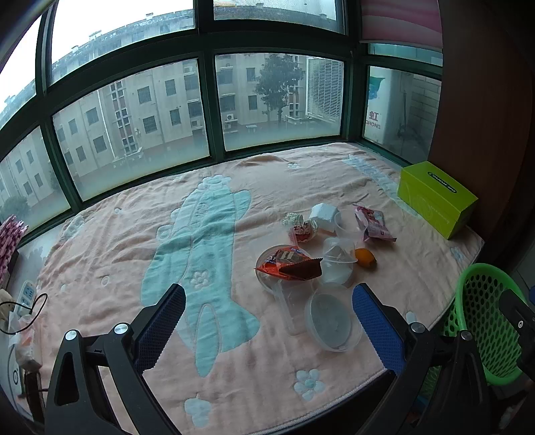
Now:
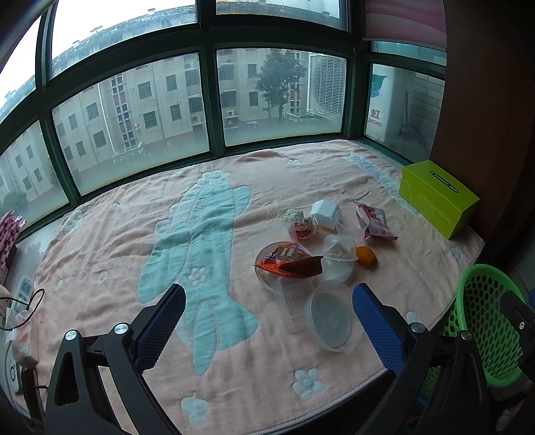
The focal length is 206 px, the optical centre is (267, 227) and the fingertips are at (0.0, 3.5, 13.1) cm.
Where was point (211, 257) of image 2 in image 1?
[212, 261]
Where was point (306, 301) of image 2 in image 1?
[306, 303]
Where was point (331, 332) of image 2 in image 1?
[332, 333]
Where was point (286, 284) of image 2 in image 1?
[287, 286]
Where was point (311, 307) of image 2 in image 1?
[311, 308]
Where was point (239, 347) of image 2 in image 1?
[241, 349]
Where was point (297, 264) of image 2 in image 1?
[297, 267]
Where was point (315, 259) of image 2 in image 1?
[314, 262]
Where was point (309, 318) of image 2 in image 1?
[309, 319]
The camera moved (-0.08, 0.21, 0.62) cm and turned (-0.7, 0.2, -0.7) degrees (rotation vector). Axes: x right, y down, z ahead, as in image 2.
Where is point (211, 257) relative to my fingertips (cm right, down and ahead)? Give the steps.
In image 1: (212, 261)
Lens distortion: small
Corrected for the turn = (212, 261) rotated by (0.7, -0.2, 0.7) degrees = (211, 258)
Parallax in y = 258 - 257 = 1 px, too small to triangulate
Depth ≈ 35.4 cm
Right of the camera ≈ -9.9 cm
Down from the camera ≈ 5.3 cm
Offset = (right, down, depth) - fingertips = (-9.9, 5.3, 35.4) - (0.0, 3.5, 13.1) = (-9.9, 1.8, 22.3) cm
Between the fingers? no
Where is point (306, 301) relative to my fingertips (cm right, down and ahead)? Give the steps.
In image 1: (306, 303)
Lens distortion: small
Corrected for the turn = (306, 303) rotated by (0.7, -0.2, 0.7) degrees = (304, 301)
Parallax in x = 304 - 306 = -2 px, too small to triangulate
Depth ≈ 28.4 cm
Right of the camera ≈ 5.8 cm
Down from the camera ≈ 10.8 cm
Offset = (right, down, depth) - fingertips = (5.8, 10.8, 28.4) - (0.0, 3.5, 13.1) = (5.8, 7.3, 15.3) cm
Between the fingers? no
